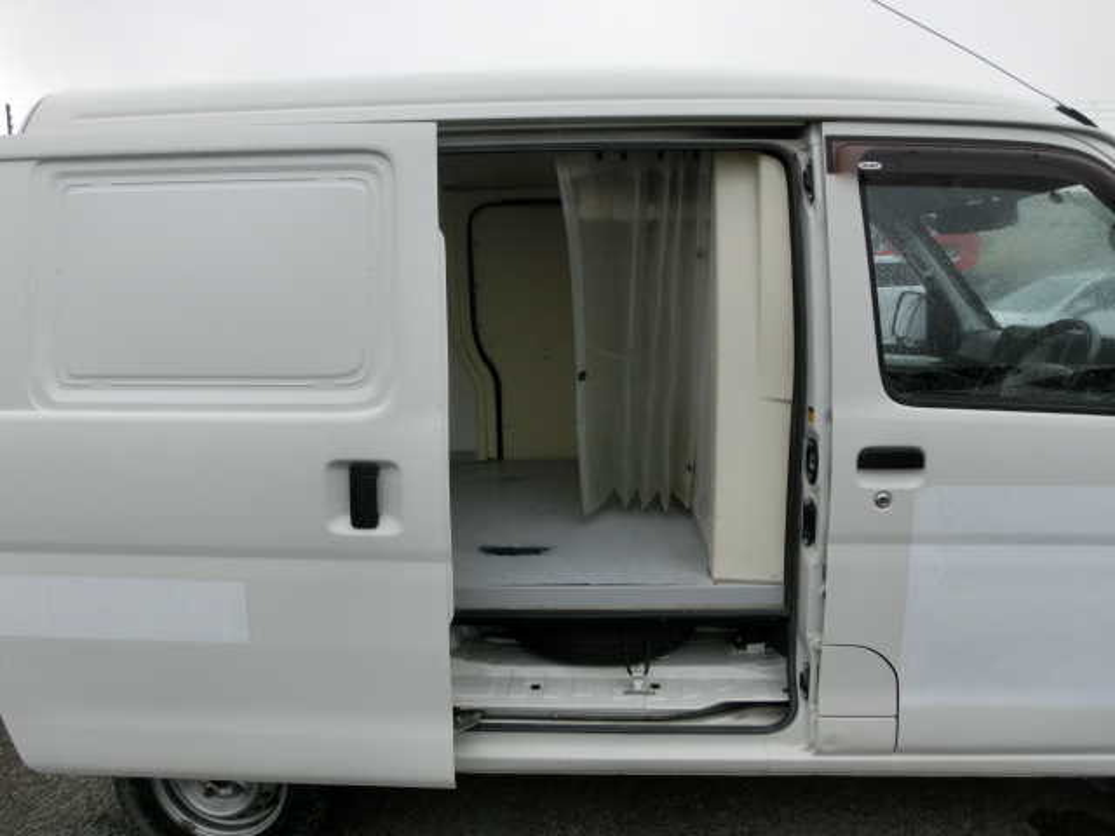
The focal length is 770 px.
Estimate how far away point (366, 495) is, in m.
1.571
